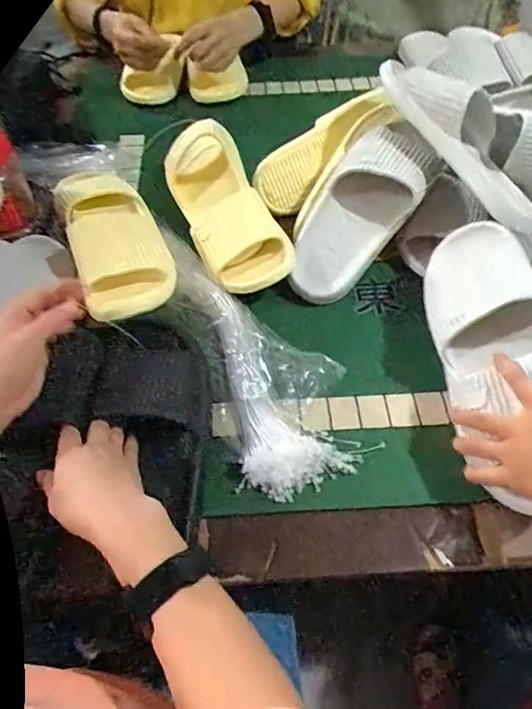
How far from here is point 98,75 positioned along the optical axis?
3.093 ft

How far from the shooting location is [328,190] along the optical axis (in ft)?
2.163

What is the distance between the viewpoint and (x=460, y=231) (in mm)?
604

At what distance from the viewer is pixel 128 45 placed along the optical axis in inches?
33.72

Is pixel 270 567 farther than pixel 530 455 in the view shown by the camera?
Yes

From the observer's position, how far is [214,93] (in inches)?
36.99

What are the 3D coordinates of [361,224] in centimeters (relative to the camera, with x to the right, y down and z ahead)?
(11.5, -15.7, 64.2)

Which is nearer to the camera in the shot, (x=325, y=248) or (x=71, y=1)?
(x=325, y=248)

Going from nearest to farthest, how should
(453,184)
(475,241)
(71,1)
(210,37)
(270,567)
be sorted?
(270,567) < (475,241) < (453,184) < (210,37) < (71,1)

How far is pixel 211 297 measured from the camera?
63.2 centimetres

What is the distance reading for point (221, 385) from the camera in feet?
1.872

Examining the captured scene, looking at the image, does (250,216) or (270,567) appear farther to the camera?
(250,216)

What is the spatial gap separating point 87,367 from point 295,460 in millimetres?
215

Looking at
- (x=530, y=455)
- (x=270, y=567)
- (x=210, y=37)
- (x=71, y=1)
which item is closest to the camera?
(x=530, y=455)

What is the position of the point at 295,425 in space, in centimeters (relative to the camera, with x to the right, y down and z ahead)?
(3.0, 7.2, 53.9)

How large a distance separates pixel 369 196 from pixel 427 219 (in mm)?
82

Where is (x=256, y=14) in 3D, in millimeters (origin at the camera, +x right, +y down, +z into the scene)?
(-15, -556, 870)

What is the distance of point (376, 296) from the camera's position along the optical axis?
652 mm

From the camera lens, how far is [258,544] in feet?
1.615

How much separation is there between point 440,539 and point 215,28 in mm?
804

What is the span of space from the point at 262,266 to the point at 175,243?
0.120 meters

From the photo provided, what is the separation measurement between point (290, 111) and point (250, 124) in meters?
0.076

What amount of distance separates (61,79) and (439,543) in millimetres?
1025
